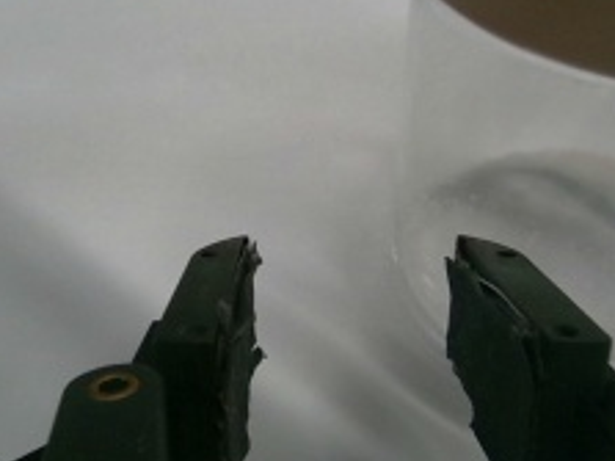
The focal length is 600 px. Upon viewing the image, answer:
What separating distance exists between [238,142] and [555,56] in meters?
0.129

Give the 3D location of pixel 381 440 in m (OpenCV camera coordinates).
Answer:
(0.016, 0.044, 0.124)

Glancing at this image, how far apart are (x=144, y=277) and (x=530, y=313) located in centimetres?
10.9

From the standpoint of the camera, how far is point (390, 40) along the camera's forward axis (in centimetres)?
23.2

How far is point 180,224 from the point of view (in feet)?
0.558

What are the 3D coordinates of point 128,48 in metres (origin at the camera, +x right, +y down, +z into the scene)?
(-0.070, -0.071, 0.236)

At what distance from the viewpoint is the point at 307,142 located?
19.2cm

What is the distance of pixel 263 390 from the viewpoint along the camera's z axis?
0.438ft

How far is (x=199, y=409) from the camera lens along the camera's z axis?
73mm

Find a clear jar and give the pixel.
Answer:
(605, 169)

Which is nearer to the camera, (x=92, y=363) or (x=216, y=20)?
(x=92, y=363)

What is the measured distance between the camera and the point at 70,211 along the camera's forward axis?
17.6cm

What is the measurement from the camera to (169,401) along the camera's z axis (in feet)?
0.239

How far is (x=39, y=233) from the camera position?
170mm

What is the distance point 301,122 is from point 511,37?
12.3 cm

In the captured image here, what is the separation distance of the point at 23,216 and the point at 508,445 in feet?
0.495

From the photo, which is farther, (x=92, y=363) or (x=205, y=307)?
(x=92, y=363)
